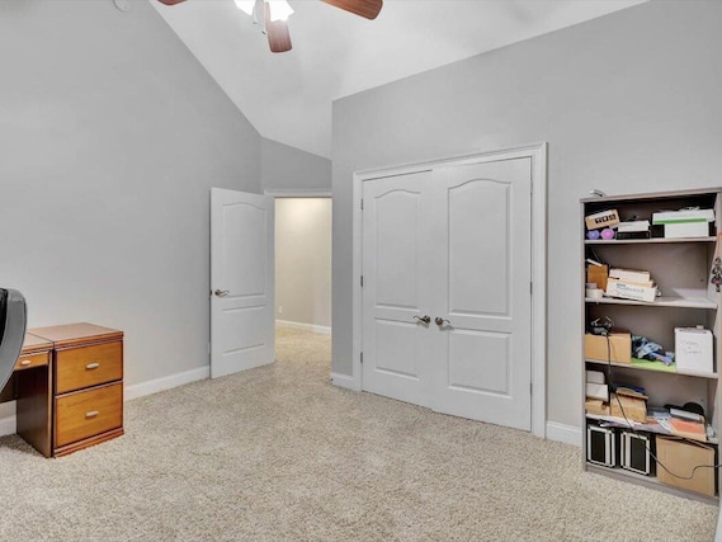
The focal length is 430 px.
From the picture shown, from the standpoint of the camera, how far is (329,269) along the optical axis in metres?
6.87

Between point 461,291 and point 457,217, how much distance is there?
0.58 meters

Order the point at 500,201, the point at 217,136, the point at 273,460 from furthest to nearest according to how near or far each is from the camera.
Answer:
the point at 217,136, the point at 500,201, the point at 273,460

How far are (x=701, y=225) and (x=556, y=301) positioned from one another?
94 cm

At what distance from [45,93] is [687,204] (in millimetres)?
4376

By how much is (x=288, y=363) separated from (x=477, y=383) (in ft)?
8.03

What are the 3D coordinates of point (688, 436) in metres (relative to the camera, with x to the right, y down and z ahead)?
(1.71, 0.86, 2.21)

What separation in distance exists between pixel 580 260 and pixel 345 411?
81.9 inches

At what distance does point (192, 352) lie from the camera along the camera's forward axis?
4.27 m

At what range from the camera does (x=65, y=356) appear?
8.94 feet

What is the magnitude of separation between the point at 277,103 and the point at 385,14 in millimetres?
1635

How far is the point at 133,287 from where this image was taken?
377cm

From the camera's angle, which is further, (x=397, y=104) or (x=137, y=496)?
(x=397, y=104)

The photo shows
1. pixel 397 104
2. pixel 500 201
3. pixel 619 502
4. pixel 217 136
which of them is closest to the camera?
pixel 619 502

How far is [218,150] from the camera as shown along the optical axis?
4.46 metres

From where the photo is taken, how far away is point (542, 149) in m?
2.93

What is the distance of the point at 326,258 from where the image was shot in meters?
6.92

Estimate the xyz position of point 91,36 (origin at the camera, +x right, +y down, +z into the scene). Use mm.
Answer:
(-2147, -1875, 3419)

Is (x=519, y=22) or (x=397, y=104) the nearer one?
(x=519, y=22)

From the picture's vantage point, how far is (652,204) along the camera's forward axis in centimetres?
255

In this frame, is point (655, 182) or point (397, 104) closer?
point (655, 182)

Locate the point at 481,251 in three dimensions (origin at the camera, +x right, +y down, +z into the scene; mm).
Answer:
(915, -144, 3224)

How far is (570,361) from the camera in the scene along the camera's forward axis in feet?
9.41
